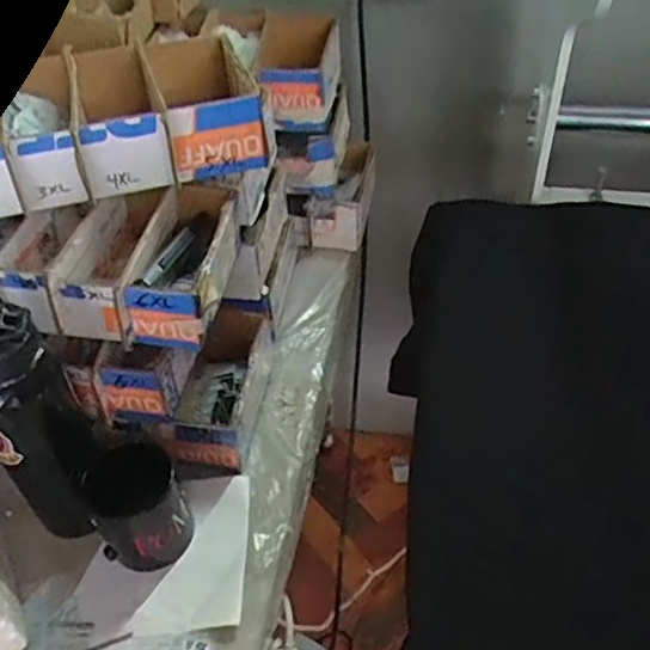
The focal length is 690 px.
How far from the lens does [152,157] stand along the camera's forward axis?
62.4 cm

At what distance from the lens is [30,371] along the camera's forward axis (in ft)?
1.763

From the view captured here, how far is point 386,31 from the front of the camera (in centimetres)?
99.3

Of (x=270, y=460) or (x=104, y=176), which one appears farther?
(x=270, y=460)

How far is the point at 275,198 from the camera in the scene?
2.618ft

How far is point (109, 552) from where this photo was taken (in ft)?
2.089

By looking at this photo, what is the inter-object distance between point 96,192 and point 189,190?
86mm

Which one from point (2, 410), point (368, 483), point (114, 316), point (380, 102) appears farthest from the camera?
point (368, 483)

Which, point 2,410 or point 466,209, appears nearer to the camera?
point 2,410

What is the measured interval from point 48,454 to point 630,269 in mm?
650

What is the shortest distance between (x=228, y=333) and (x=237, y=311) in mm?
29

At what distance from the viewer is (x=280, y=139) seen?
2.805 ft

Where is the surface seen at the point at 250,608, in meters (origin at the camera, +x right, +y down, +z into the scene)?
(-0.066, 0.251, 0.611)

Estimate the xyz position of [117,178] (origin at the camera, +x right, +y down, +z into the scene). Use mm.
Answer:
(-190, -134, 634)

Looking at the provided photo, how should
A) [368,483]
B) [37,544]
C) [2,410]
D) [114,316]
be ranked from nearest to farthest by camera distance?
[2,410] < [114,316] < [37,544] < [368,483]

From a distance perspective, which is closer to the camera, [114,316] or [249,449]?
[114,316]

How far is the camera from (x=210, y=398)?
750 millimetres

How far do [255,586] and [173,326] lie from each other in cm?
24.4

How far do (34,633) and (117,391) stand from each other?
0.727 ft

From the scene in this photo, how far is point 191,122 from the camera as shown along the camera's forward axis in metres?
0.614

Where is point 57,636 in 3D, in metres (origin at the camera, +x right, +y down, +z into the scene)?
(-0.234, 0.273, 0.606)

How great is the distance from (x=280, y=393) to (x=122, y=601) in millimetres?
267

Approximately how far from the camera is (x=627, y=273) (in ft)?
2.643
